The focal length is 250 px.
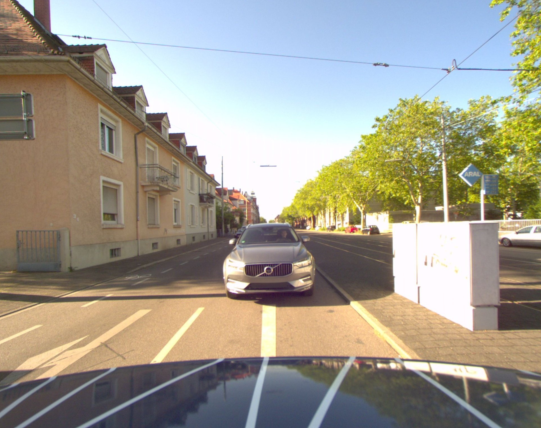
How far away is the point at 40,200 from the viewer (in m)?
9.14

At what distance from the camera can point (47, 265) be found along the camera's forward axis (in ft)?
29.2

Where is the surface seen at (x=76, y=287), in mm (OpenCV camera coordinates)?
(-5877, 2222, 7491)

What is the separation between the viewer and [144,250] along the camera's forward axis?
14412mm

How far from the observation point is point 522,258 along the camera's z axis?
35.3ft

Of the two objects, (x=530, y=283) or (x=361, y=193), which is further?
(x=361, y=193)

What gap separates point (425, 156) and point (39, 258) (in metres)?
36.8

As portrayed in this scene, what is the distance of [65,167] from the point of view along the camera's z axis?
30.2 feet

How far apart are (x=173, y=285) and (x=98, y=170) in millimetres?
6845

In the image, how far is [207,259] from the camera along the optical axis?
13.8 m

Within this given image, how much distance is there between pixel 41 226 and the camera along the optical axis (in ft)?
30.0

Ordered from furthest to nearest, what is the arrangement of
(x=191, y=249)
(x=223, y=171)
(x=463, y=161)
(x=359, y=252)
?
(x=223, y=171)
(x=463, y=161)
(x=191, y=249)
(x=359, y=252)

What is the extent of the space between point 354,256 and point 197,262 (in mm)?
7665

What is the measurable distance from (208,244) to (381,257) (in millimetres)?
16432

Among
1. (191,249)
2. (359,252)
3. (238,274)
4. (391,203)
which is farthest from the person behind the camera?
(391,203)

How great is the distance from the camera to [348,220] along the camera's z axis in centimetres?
6896

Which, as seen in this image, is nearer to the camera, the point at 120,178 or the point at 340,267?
the point at 340,267

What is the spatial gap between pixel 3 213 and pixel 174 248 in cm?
1039

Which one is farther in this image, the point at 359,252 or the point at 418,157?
the point at 418,157

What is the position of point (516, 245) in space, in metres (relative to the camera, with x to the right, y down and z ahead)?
(15.18, 2.01, 15.86)

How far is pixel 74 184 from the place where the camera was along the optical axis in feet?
31.3

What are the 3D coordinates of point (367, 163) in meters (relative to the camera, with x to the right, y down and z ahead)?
(10.72, -5.50, 28.65)

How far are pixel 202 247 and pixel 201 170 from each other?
886 centimetres
